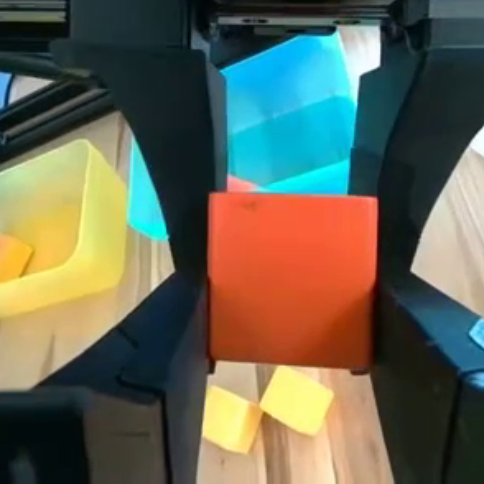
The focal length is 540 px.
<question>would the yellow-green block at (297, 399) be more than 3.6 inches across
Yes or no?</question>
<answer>no</answer>
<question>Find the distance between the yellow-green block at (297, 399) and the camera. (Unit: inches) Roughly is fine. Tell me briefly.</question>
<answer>Around 13 inches.</answer>
